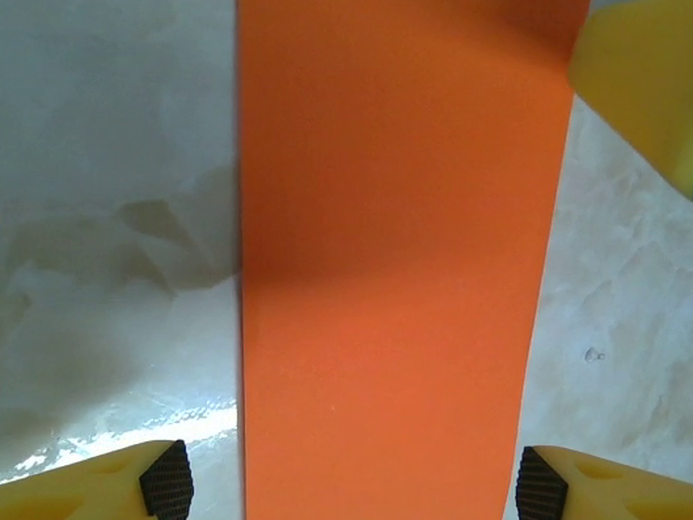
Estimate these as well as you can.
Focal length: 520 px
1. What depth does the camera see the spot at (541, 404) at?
The spot at (541, 404) is at a depth of 192 mm.
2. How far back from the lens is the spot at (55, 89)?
Seen from the camera, the spot at (55, 89) lies at a depth of 93 mm.
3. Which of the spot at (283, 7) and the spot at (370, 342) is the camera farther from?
Given the spot at (283, 7) and the spot at (370, 342), the farther one from the lens is the spot at (370, 342).
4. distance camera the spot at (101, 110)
Looking through the camera, the spot at (101, 110) is about 97 mm away.
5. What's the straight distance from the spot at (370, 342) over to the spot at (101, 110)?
The vector from the spot at (370, 342) to the spot at (101, 110) has a length of 85 mm.
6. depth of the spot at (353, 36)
The range from the camera to the spot at (353, 36) is 121 mm.
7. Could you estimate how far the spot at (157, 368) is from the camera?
The distance between the lens and the spot at (157, 368) is 111 mm.
